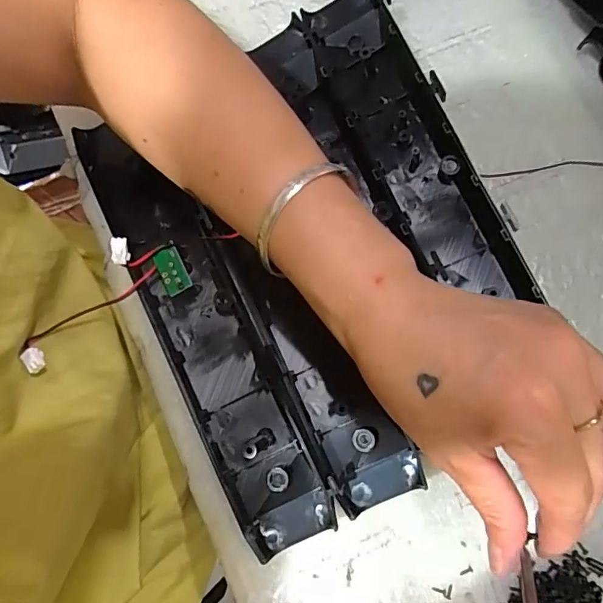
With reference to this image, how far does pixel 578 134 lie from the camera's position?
293 mm

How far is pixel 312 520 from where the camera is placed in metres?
0.264

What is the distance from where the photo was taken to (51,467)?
0.184 m

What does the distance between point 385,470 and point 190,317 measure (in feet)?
0.476

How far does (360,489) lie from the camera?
0.264m

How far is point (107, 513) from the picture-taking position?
283 millimetres

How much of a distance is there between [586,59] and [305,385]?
0.278 meters

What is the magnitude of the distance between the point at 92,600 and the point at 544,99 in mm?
397

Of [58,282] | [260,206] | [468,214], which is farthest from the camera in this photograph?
[468,214]

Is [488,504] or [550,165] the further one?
[550,165]

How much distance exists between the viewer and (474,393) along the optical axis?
0.506 ft

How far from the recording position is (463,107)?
12.16 inches

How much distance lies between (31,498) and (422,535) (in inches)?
7.82

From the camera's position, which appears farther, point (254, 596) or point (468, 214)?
point (468, 214)

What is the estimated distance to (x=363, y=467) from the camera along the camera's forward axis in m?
0.269

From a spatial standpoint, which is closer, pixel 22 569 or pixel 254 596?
pixel 22 569

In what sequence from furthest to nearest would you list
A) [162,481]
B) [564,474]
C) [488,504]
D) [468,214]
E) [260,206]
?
[162,481] → [468,214] → [260,206] → [488,504] → [564,474]

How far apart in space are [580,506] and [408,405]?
6.3cm

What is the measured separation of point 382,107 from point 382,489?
9.31 inches

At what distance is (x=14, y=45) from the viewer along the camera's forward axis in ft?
0.650

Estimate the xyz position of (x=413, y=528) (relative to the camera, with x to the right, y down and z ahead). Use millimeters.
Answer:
(64, 128, 268)

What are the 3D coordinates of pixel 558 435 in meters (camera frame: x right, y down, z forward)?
(0.078, 0.041, 0.142)

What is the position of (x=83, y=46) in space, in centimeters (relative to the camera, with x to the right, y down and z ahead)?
(-9.4, -11.0, 21.1)
